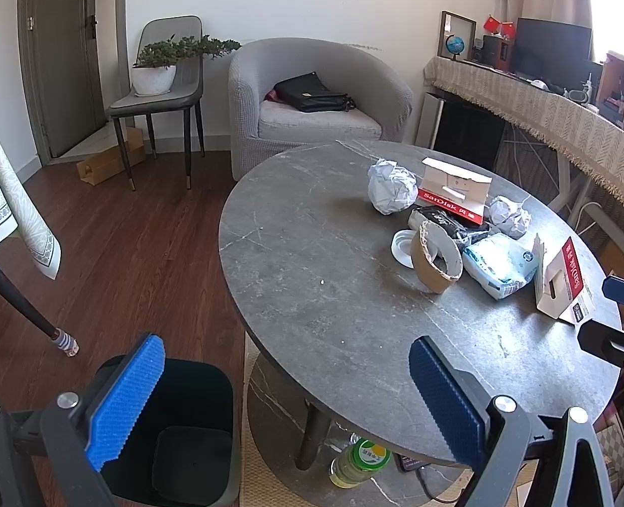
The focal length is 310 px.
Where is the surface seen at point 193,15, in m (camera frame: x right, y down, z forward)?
(-0.587, -1.255, 1.172)

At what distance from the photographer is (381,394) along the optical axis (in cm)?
15.9

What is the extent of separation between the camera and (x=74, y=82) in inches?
63.45

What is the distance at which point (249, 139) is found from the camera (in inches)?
41.76

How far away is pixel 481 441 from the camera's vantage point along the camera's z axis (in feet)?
0.191

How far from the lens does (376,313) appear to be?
0.207m

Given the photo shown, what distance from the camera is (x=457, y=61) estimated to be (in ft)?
4.149

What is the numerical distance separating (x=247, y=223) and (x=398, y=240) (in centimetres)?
13.5

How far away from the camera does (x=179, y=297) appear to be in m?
0.845

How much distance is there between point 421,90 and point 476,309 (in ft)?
5.807

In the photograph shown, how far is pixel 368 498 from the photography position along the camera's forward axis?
1.281 feet

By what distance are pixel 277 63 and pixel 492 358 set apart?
1.504 m

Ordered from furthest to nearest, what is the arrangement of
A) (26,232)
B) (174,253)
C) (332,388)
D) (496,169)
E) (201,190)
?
(496,169)
(201,190)
(174,253)
(26,232)
(332,388)

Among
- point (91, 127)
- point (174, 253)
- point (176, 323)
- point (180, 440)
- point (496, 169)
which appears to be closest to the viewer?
point (180, 440)

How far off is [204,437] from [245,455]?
3.89 inches

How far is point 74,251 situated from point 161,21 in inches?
49.31

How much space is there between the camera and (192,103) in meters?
1.128

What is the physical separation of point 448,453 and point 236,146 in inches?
45.25

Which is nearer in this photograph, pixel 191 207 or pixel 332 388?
pixel 332 388

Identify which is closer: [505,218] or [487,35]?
[505,218]

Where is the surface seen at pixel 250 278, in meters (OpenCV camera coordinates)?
(-0.044, 0.018, 0.220)

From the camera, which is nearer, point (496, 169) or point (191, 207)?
point (191, 207)

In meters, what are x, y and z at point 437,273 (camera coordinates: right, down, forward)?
(0.092, 0.015, 0.212)
